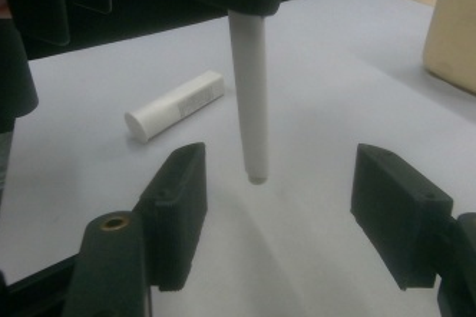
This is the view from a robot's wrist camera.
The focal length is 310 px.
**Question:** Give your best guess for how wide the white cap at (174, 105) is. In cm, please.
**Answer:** 2.5 centimetres

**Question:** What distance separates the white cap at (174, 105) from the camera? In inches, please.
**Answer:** 9.9 inches

